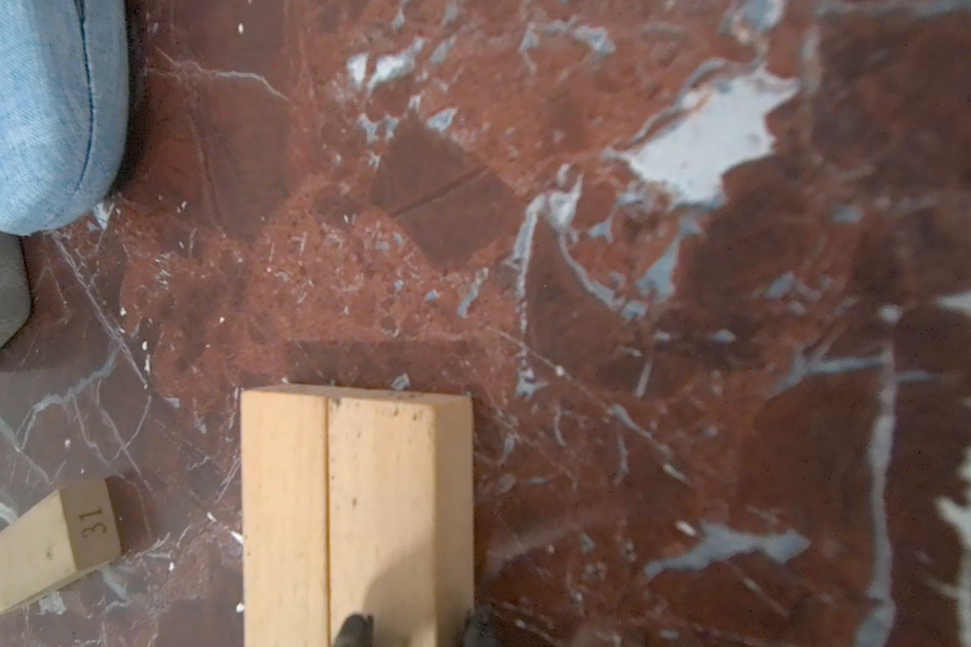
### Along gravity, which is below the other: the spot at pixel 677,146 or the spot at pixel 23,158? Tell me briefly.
It's the spot at pixel 677,146.

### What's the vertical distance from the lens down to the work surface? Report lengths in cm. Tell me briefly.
The camera is at 9.1 cm.

